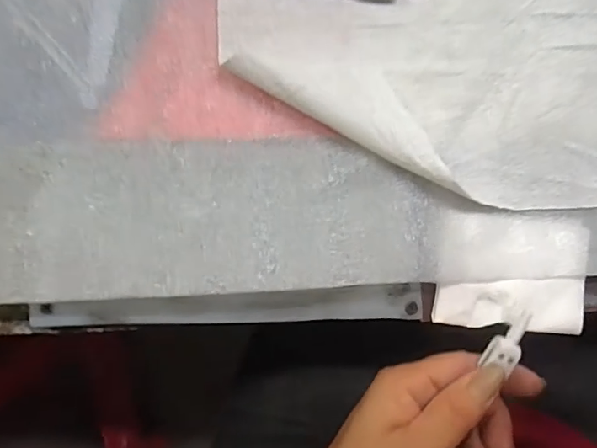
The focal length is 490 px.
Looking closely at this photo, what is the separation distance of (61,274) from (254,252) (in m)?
0.09

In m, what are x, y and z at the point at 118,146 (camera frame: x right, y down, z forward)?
(-0.090, -0.039, 0.261)

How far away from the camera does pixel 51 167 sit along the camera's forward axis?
0.859ft

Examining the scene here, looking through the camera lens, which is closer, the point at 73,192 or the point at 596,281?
the point at 73,192

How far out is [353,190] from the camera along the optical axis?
0.25 metres

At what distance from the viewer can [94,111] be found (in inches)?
10.45

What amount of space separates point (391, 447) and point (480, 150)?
0.16 meters

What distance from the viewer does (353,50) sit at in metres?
0.25

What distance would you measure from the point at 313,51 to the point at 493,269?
151mm

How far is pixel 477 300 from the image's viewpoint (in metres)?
0.26

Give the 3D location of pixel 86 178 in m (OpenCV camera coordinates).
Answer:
(-0.105, -0.022, 0.260)

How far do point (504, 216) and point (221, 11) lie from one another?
0.618 feet

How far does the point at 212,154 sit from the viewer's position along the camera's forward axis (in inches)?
10.13

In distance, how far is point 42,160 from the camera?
26.3 centimetres

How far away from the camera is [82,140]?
10.38 inches

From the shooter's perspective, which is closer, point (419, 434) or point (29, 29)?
point (419, 434)

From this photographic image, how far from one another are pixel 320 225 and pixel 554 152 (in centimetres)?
13.9

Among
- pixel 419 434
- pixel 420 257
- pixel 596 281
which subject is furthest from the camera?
pixel 596 281

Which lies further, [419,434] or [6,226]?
[6,226]

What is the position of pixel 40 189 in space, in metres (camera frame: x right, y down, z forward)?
(-0.126, -0.017, 0.260)

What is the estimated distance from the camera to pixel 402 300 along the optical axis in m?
0.26

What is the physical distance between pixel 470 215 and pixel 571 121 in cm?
7.9

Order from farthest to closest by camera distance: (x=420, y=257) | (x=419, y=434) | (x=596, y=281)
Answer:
(x=596, y=281), (x=420, y=257), (x=419, y=434)
